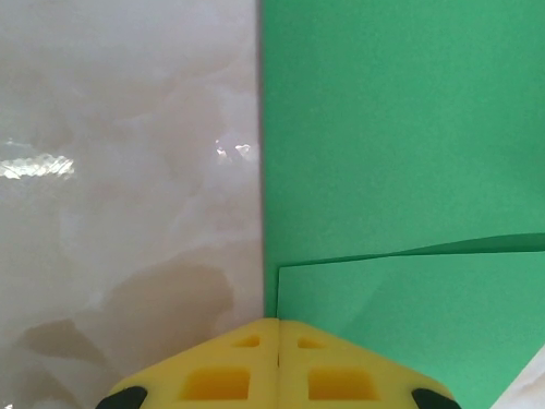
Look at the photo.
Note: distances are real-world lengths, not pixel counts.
The segment joining the spot at pixel 81,406 and the spot at pixel 342,307 has a length of 5.9 centimetres.
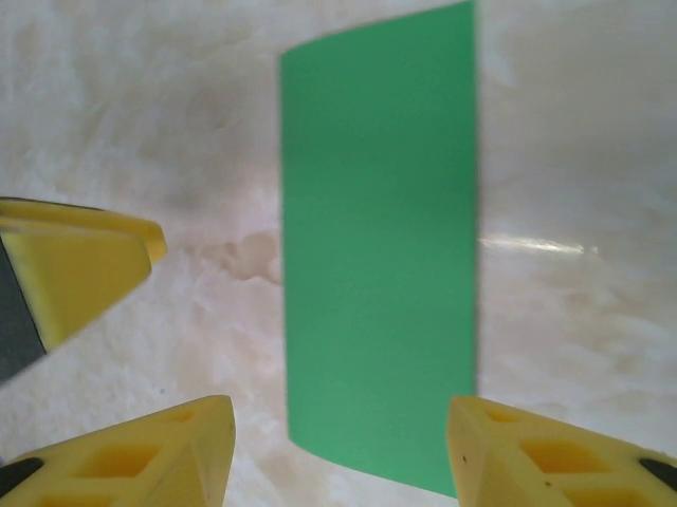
The segment joining the spot at pixel 404,353 and the spot at pixel 297,332 has a length of 5.8 centimetres.
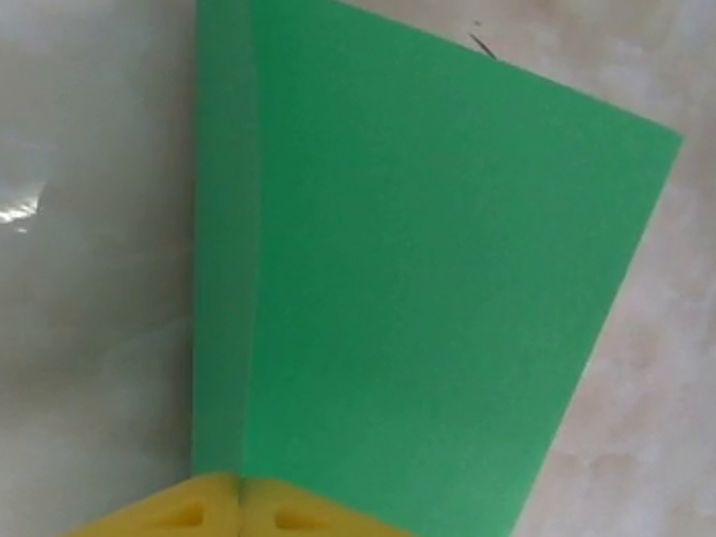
The segment joining the spot at pixel 694,396 and the spot at pixel 103,101 has a length of 19.0 centimetres.
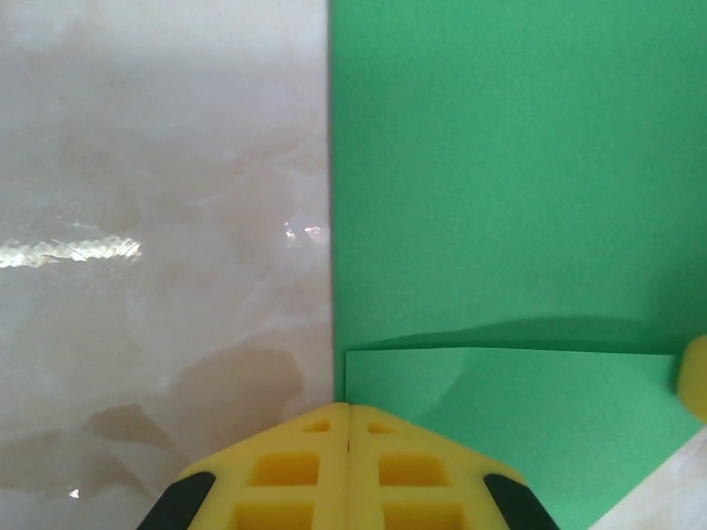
The segment joining the spot at pixel 23,484 and the spot at pixel 289,231 has a length of 6.7 centimetres.
